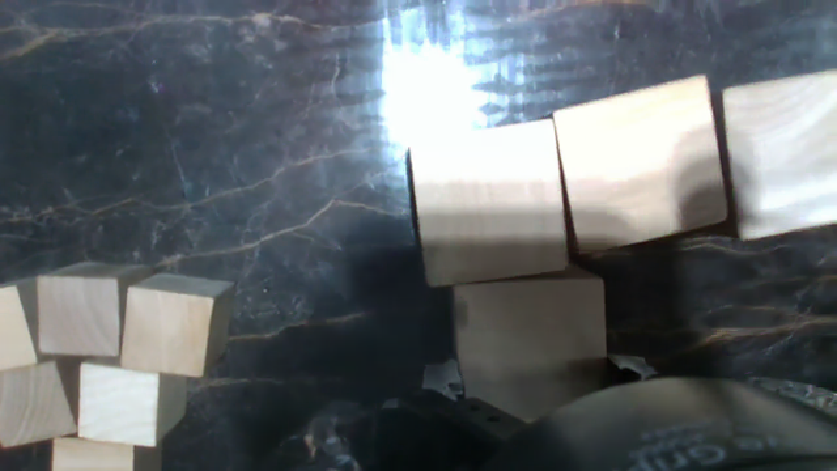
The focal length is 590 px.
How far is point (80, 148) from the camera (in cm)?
23.6
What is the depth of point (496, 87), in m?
0.237
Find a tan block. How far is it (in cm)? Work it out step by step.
Pixel: (487, 172)
Edge pixels: (480, 131), (499, 278)
Size in the image = √((499 - 480)² + (278 - 131)²) = 148 px
Physical size ≈ 4.9 cm
Depth = focal length × physical size / size in the image = 590 × 4.9 / 148 = 19.5 cm
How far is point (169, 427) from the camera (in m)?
0.233
